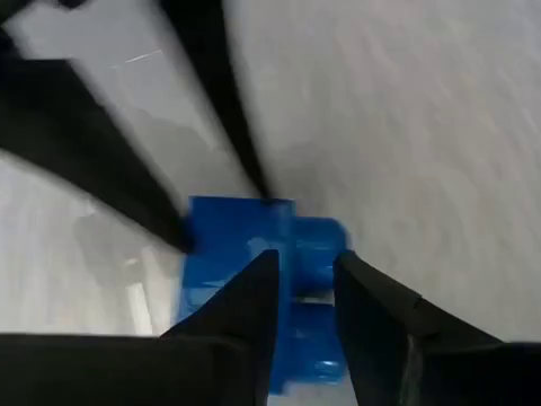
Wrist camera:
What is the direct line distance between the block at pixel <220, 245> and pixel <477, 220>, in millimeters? My estimate is 112 mm.
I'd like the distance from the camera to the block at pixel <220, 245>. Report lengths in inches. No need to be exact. It's roughly 5 in from the lens.
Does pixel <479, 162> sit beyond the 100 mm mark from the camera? yep
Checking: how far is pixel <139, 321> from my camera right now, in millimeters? I'd say 153 mm.
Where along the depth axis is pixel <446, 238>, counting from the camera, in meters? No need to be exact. Depth: 0.16 m.
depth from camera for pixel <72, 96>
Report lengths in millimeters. Roughly 94 mm.
